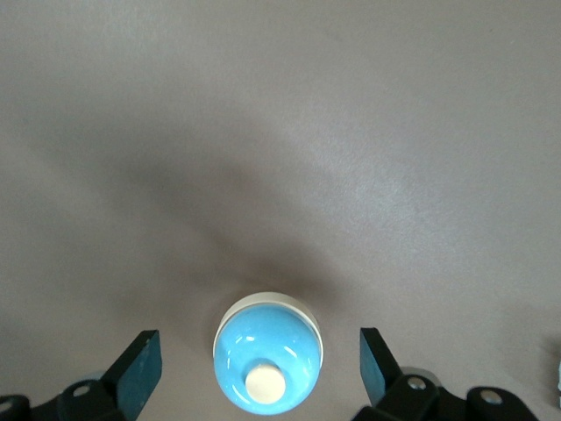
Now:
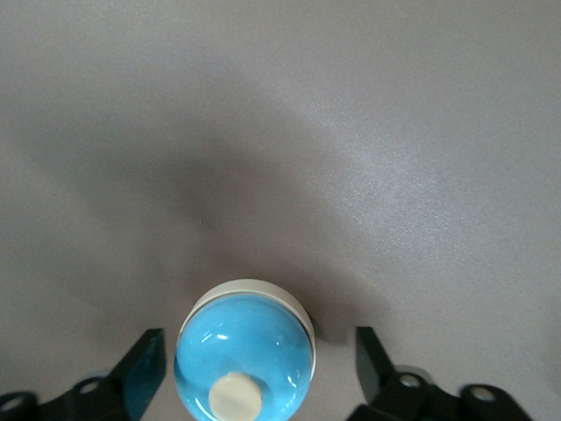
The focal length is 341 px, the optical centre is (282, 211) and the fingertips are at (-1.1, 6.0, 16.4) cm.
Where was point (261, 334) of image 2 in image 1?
[281, 336]
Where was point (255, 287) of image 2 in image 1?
[274, 298]
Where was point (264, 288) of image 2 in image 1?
[281, 299]
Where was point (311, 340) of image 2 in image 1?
[318, 339]
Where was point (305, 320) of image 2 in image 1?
[313, 322]
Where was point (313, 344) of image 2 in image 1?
[320, 342]
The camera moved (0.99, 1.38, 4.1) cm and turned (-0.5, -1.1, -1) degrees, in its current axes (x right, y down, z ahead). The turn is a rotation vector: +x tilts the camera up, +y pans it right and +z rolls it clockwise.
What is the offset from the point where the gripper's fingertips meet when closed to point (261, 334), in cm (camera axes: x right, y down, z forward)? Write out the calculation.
Match in image 1: (281, 336)
Lens distortion: small
With the camera's turn undone = (281, 336) rotated by (0.5, 1.1, 1) degrees = (285, 333)
Shift in x = 285 − 261 = 24 px
Pixels from centre = 285 − 282 = 3 px
Depth = (focal length × move right − pixels from centre × move ahead) ÷ shift = (341 × 0.99 − 3 × 4.1) ÷ 24 = (337.59 − 12.3) ÷ 24 = 325.29 ÷ 24 = 13.6 cm
Right of the camera = (x − centre x) × depth ÷ focal length = (261 − 282) × 13.6 ÷ 341 = -0.8 cm
Down from the camera = (y − centre y) × depth ÷ focal length = (334 − 211) × 13.6 ÷ 341 = 4.9 cm
From the fingertips = (right, down, depth) − fingertips = (-0.8, 4.9, 13.6) − (-1.1, 6.0, 16.4) = (0.3, -1.1, -2.8) cm
Would closing now pinch that exact spot? maybe
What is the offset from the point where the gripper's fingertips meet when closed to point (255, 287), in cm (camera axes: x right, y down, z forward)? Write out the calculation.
Match in image 1: (274, 298)
Lens distortion: small
With the camera's turn undone = (274, 298) rotated by (0.5, 1.1, 1) degrees = (279, 295)
Shift in x = 279 − 255 = 24 px
Pixels from centre = 279 − 282 = -3 px
Depth = (focal length × move right − pixels from centre × move ahead) ÷ shift = (341 × 0.99 − (-3) × 4.1) ÷ 24 = (337.59 − (-12.3)) ÷ 24 = 349.89 ÷ 24 = 14.6 cm
Right of the camera = (x − centre x) × depth ÷ focal length = (255 − 282) × 14.6 ÷ 341 = -1.2 cm
Down from the camera = (y − centre y) × depth ÷ focal length = (287 − 211) × 14.6 ÷ 341 = 3.3 cm
From the fingertips = (right, down, depth) − fingertips = (-1.2, 3.3, 14.6) − (-1.1, 6.0, 16.4) = (-0.1, -2.7, -1.8) cm
Would closing now pinch that exact spot? no
